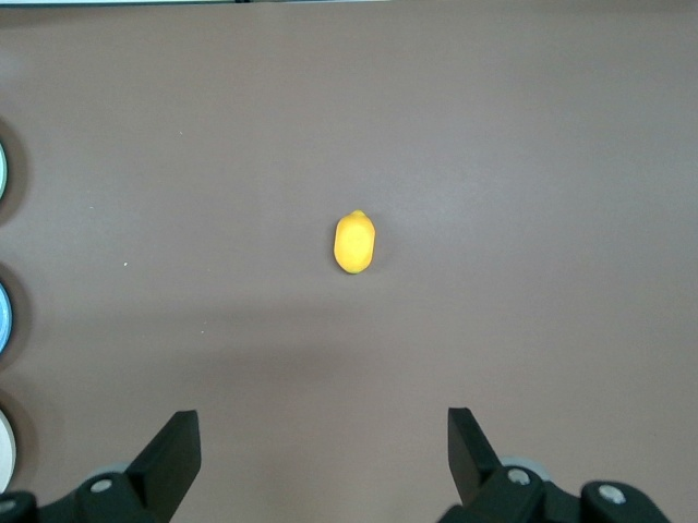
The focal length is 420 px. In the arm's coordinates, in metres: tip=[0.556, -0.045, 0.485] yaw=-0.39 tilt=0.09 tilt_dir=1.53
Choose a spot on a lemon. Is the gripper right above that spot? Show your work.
Lemon: pixel (354, 234)
Spot straight below the gripper: (352, 292)
Offset right in the picture ≈ 0.008 m
Offset up in the picture ≈ 0.086 m
Picture right, in the arm's axes = (cos(yaw), sin(yaw)) = (cos(-0.39), sin(-0.39)) = (0.925, -0.380)
Picture up, in the arm's axes = (-sin(yaw), cos(yaw)) = (0.380, 0.925)
Move = offset right × picture right + offset up × picture up = 0.008 × (0.925, -0.380) + 0.086 × (0.380, 0.925) = (0.040, 0.077) m
New position = tip + move = (0.556, -0.045) + (0.040, 0.077) = (0.596, 0.032) m
Length of the move = √(0.040² + 0.077²) = 0.087 m
Lined up (within 0.02 m)? 0.087 ≥ 0.02, so no
